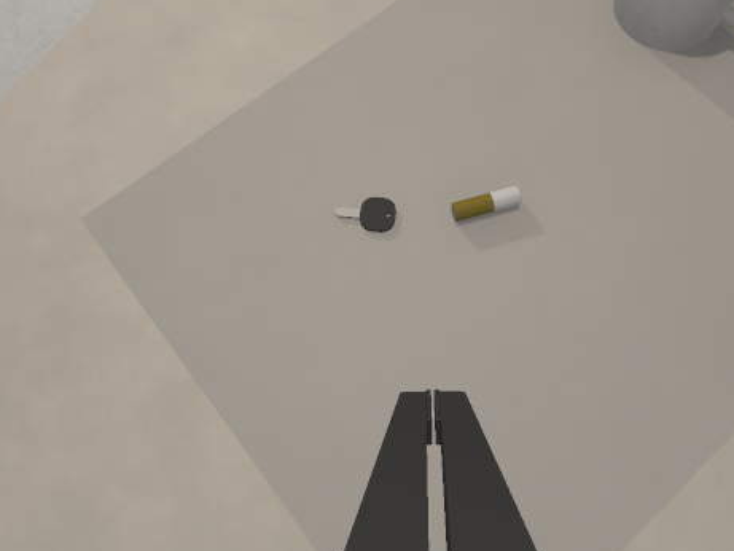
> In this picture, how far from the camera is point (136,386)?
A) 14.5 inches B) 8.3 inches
A)
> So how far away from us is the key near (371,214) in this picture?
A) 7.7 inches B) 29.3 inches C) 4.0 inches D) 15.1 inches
D)
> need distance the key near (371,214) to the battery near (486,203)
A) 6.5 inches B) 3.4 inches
B)
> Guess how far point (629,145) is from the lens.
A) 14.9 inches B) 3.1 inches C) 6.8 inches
A)
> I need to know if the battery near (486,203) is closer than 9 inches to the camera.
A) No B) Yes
A)
